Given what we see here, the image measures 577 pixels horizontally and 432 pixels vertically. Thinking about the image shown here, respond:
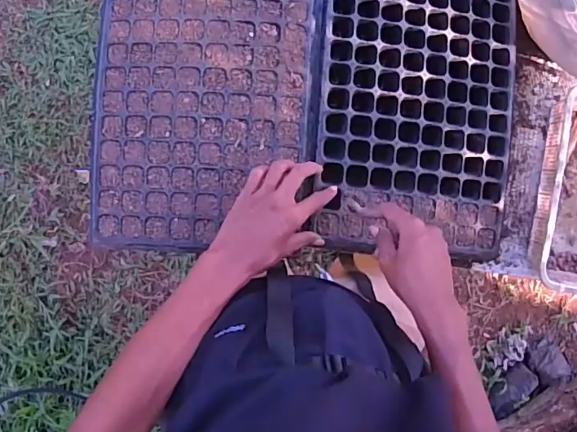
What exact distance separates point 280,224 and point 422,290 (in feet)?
0.552

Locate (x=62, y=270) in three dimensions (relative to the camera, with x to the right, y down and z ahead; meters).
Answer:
(-0.675, 0.154, 1.386)

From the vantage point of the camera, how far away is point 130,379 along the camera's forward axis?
1.308ft

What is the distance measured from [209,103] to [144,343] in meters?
0.310

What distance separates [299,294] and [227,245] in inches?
3.68

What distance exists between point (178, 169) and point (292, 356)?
1.001 feet

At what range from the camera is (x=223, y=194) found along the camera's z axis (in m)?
0.617

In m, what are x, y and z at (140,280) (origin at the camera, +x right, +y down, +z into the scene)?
(-0.427, 0.185, 1.398)

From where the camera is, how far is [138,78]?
1.948 feet

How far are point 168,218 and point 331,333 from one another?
28.1 cm

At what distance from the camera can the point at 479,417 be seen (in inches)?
16.33

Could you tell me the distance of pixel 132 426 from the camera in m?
0.383

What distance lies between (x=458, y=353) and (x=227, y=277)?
24.3 cm

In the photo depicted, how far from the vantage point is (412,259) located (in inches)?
19.27

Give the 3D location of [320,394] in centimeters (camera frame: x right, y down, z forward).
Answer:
(2.4, 12.4, 33.3)

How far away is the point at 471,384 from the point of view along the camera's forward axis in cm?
42.9

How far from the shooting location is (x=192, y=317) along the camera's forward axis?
1.531ft

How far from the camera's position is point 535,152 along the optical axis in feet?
2.241
